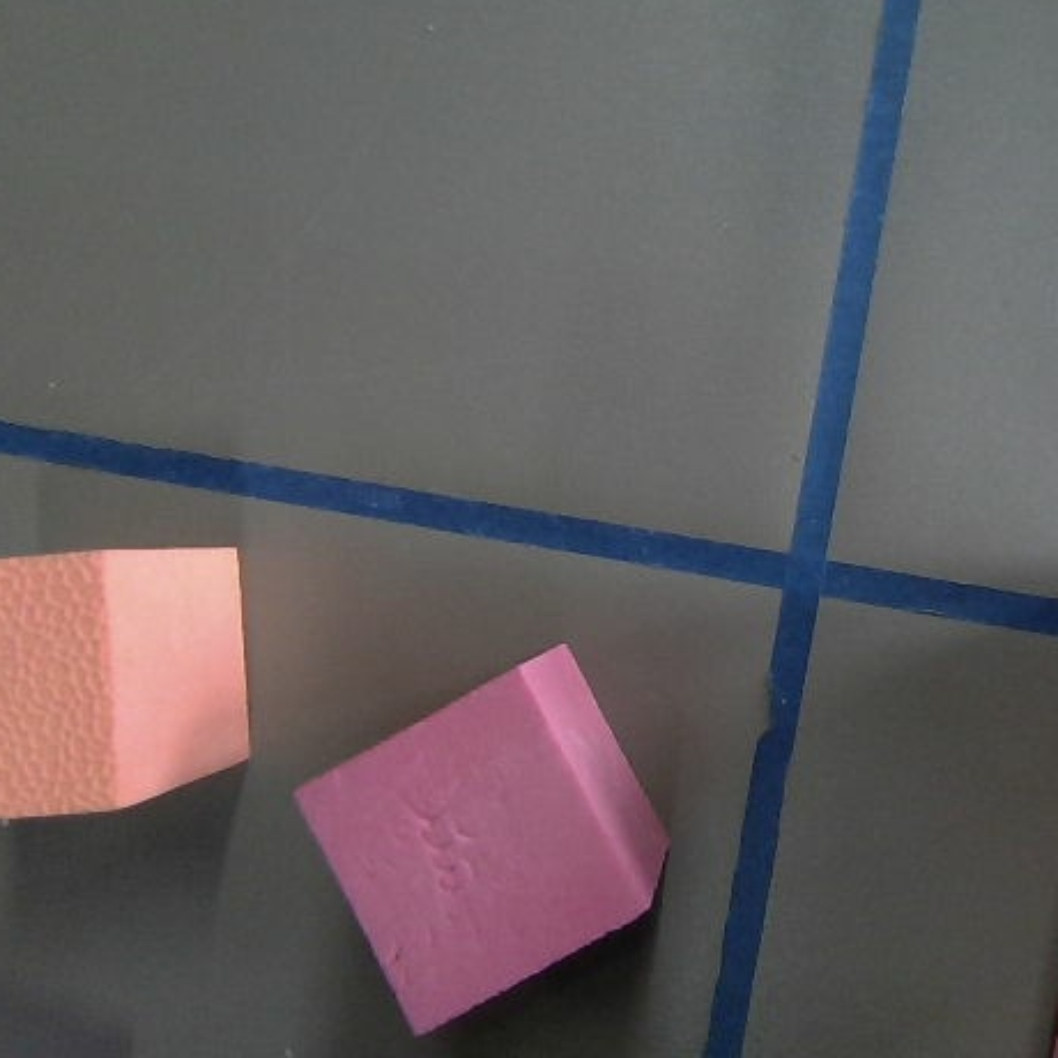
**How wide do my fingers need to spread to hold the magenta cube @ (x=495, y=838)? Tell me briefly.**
roughly 3 in

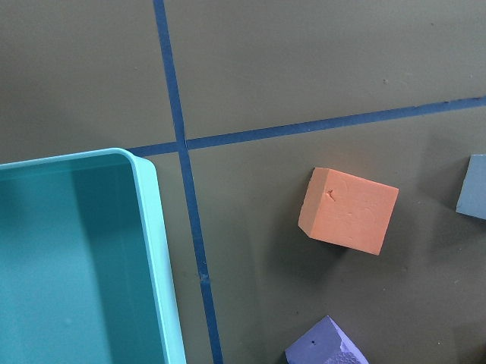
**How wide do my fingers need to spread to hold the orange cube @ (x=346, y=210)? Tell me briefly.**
roughly 3 in

